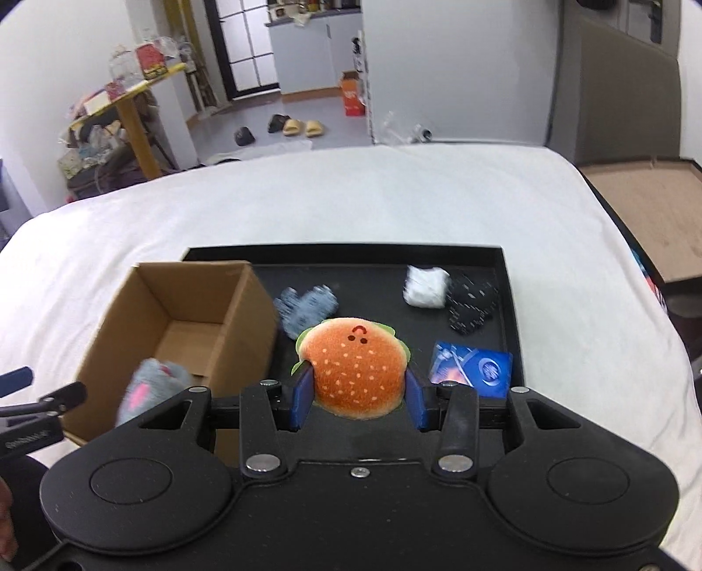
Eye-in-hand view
1. Need to know the nearer one: the spot at x=212, y=29 or the spot at x=139, y=135.
The spot at x=139, y=135.
2. By how much does the camera's distance to the spot at x=610, y=182 exceed its distance to the spot at x=134, y=319?
~199 millimetres.
3. I want to know how far the spot at x=273, y=159 is from the camera.
~659 millimetres.
4. depth of the spot at x=525, y=431
~64 millimetres.
5. What's the depth of the spot at x=310, y=65 in this frame?
~2198 millimetres.
6. For the log: distance between the spot at x=139, y=135 and the spot at x=610, y=182?
~1508 millimetres.
